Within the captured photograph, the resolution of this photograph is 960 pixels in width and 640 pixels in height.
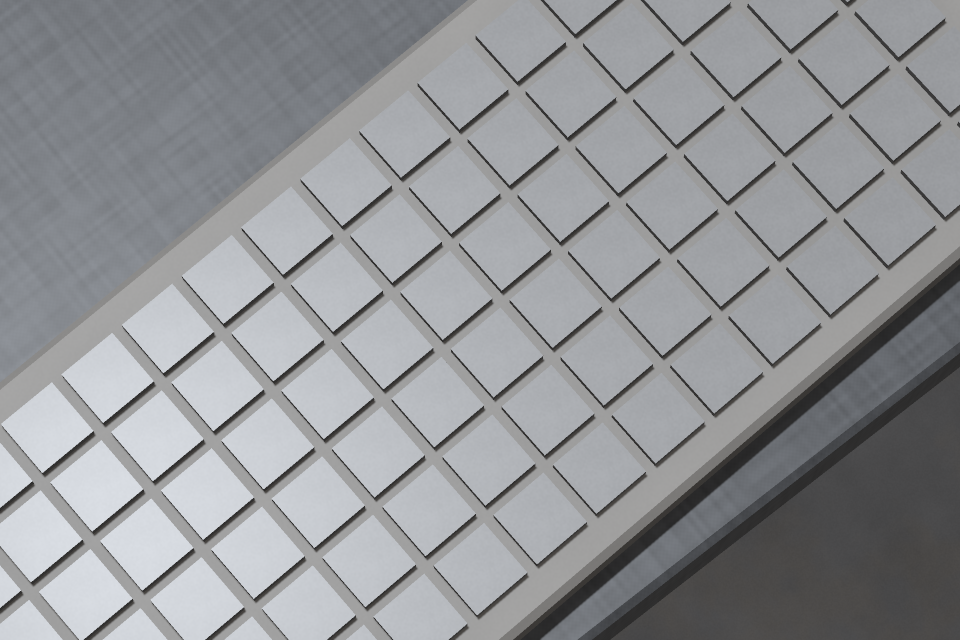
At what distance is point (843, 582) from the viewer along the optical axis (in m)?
1.55

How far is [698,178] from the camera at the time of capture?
938mm

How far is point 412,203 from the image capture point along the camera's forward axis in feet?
3.07

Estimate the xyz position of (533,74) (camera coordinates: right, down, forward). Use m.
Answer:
(0.013, -0.061, 0.944)

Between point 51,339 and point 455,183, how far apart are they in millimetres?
108

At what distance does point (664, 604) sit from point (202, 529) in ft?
2.15

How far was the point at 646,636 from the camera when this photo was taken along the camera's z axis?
1.55 meters

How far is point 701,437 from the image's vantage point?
92.2 centimetres

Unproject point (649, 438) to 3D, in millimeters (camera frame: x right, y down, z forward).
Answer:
(41, 29, 919)

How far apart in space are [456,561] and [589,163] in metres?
0.10

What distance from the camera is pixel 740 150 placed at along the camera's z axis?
0.94 meters

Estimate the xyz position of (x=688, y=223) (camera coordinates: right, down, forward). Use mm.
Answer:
(51, -24, 932)

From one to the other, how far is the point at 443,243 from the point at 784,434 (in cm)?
9.7

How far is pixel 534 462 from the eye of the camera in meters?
0.92

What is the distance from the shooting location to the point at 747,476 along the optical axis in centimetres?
93.4

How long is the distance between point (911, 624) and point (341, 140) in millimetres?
666

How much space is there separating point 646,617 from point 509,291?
63.5 cm

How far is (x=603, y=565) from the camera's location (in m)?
0.92
